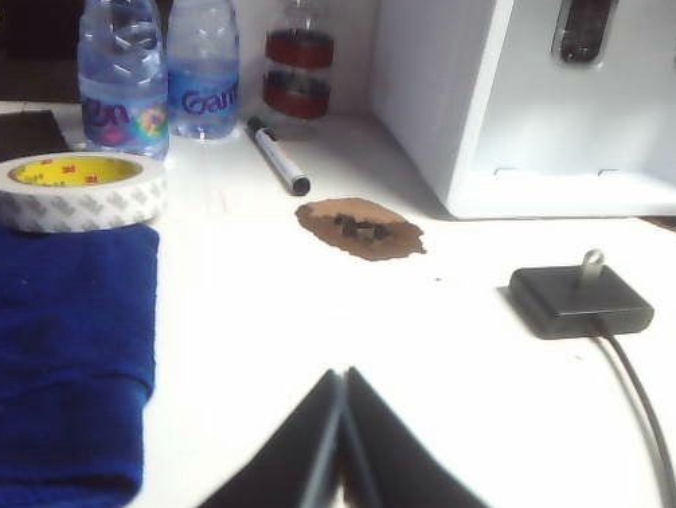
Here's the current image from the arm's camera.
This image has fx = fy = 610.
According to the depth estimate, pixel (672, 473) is 28.9 cm from the camera.
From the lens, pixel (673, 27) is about 46.5 cm away.
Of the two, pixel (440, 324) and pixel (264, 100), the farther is pixel (264, 100).
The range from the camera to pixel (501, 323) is 37.6 cm.
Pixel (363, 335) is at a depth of 35.2 cm.
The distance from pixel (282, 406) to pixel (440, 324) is 11.3 cm.
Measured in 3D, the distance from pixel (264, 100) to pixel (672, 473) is 45.5 cm.
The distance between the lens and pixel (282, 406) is 30.6 cm.
